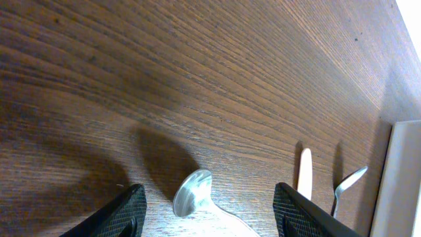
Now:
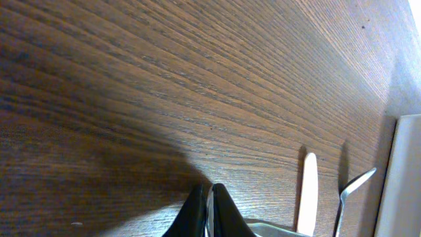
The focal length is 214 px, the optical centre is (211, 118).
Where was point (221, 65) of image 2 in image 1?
[230, 69]
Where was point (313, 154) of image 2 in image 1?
[308, 150]
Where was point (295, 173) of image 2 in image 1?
[291, 166]
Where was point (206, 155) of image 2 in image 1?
[216, 142]
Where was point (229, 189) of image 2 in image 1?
[234, 173]
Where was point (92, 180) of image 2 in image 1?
[132, 153]
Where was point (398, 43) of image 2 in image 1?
[392, 54]
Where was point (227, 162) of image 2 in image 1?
[234, 149]
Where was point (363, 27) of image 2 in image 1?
[356, 39]
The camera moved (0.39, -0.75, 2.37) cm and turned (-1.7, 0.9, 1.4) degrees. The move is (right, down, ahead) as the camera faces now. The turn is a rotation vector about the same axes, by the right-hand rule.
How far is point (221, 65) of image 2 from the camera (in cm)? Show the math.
Match in image 1: (230, 69)
Lens distortion: small
With the camera's turn undone = (230, 69) rotated by (1.7, -0.9, -1.4) degrees = (225, 62)
Parallax in x = 225 − 221 = 4 px, too small to triangulate
Estimated depth ≈ 10.3 cm
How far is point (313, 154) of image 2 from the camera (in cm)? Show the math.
Match in image 1: (308, 150)
Lens distortion: small
With the camera's turn undone = (308, 150) rotated by (1.7, -0.9, -1.4) degrees = (304, 141)
Parallax in y = 141 − 154 = -13 px
Pixels from centre = 141 − 118 = 23 px
Depth = (focal length × move down − pixels from centre × move ahead) / parallax = (214 × (-0.75) − 23 × 2.37) / (-13) = (-160.5 − 54.51) / (-13) = -215.01 / (-13) = 16.5 cm
